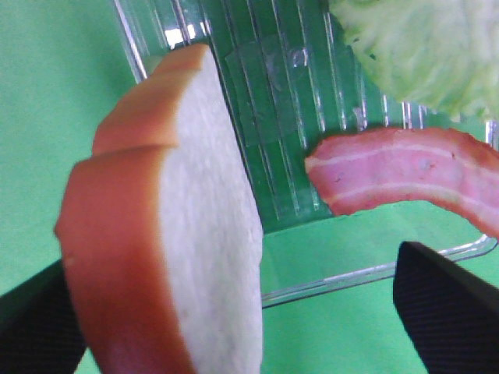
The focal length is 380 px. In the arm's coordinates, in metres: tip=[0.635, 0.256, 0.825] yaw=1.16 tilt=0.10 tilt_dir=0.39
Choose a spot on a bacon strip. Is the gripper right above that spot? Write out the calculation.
Bacon strip: pixel (369, 169)
Going straight down, the gripper lands at: (234, 159)
Gap right in the image ≈ 0.073 m
Gap up in the image ≈ -0.005 m
Image right, in the arm's axes = (cos(yaw), sin(yaw)) = (cos(1.16), sin(1.16)) = (0.399, 0.917)
Image up, in the arm's axes = (-sin(yaw), cos(yaw)) = (-0.917, 0.399)
Move = gap right * image right + gap up * image up = 0.073 * (0.399, 0.917) + (-0.005) * (-0.917, 0.399) = (0.034, 0.065) m
New position = tip + move = (0.635, 0.256) + (0.034, 0.065) = (0.669, 0.321) m
Length of the move = sqrt(0.034^2 + 0.065^2) = 0.073 m
Lined up (within 0.02 m)? 0.073 >= 0.02, so no
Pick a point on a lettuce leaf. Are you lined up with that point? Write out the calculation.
Lettuce leaf: pixel (429, 52)
Going straight down, the gripper lands at: (234, 159)
Gap right in the image ≈ 0.081 m
Gap up in the image ≈ 0.058 m
Image right, in the arm's axes = (cos(yaw), sin(yaw)) = (cos(1.16), sin(1.16)) = (0.399, 0.917)
Image up, in the arm's axes = (-sin(yaw), cos(yaw)) = (-0.917, 0.399)
Move = gap right * image right + gap up * image up = 0.081 * (0.399, 0.917) + 0.058 * (-0.917, 0.399) = (-0.021, 0.097) m
New position = tip + move = (0.635, 0.256) + (-0.021, 0.097) = (0.614, 0.353) m
Length of the move = sqrt((-0.021)^2 + 0.097^2) = 0.099 m
Lined up (within 0.02 m)? 0.099 >= 0.02, so no
